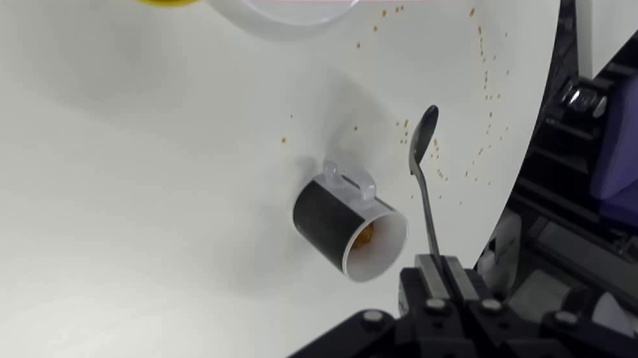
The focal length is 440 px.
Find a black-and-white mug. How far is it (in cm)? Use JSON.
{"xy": [355, 229], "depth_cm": 42.2}
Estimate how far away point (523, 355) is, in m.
0.098
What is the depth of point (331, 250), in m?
0.444
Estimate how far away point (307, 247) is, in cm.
53.7
